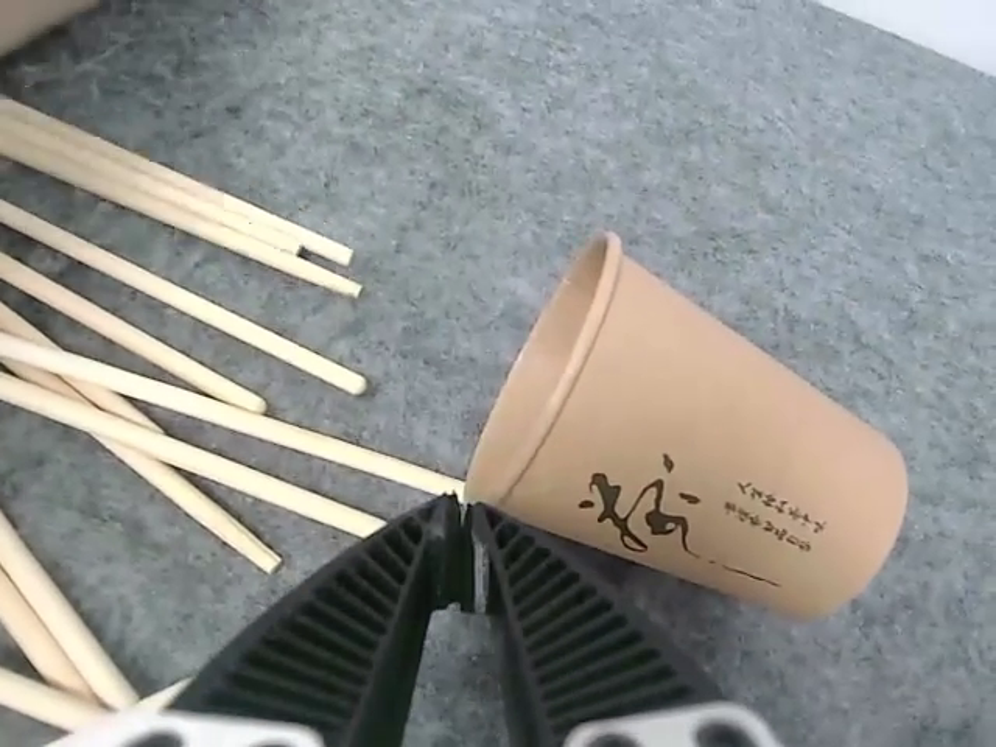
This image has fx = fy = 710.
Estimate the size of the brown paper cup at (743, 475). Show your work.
Physical span ≈ 8.7 cm
Edge pixels: (521, 355), (888, 553)
Apparent span = sqrt((888 - 521)^2 + (553 - 355)^2) = 417 px
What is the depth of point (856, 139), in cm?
23.3
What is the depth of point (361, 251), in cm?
18.0
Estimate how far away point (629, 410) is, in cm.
12.4
